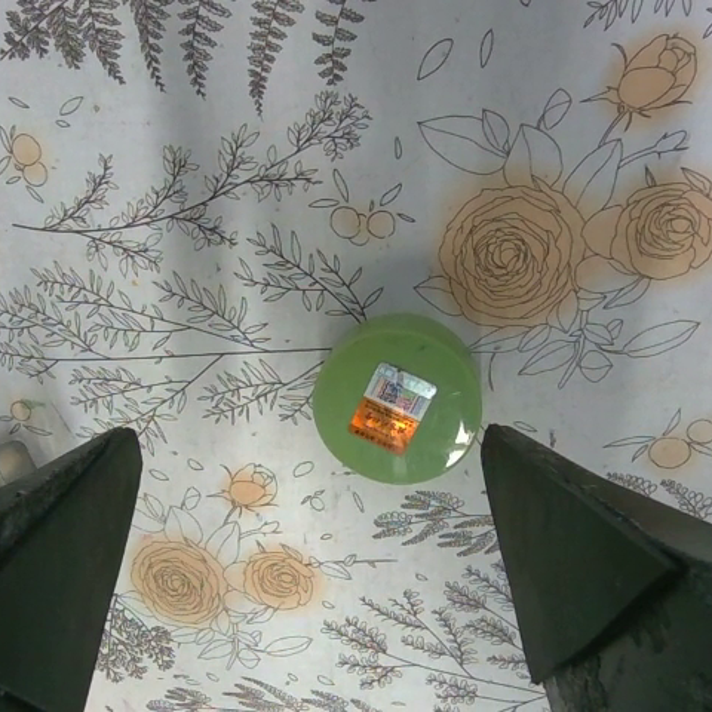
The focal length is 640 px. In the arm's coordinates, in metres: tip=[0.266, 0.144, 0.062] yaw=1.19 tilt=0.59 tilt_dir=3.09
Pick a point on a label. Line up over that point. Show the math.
Label: pixel (396, 399)
Spot straight below the gripper: (341, 382)
Gap right in the image ≈ 0.017 m
Gap up in the image ≈ -0.004 m
Image right, in the arm's axes = (cos(yaw), sin(yaw)) = (cos(1.19), sin(1.19)) = (0.372, 0.928)
Image up, in the arm's axes = (-sin(yaw), cos(yaw)) = (-0.928, 0.372)
Move = gap right * image right + gap up * image up = 0.017 * (0.372, 0.928) + (-0.004) * (-0.928, 0.372) = (0.010, 0.014) m
Goal = tip + move = (0.266, 0.144) + (0.010, 0.014) = (0.276, 0.158) m
Length of the move = sqrt(0.010^2 + 0.014^2) = 0.017 m
Lined up before the move (within 0.02 m)? 0.017 < 0.02, so yes
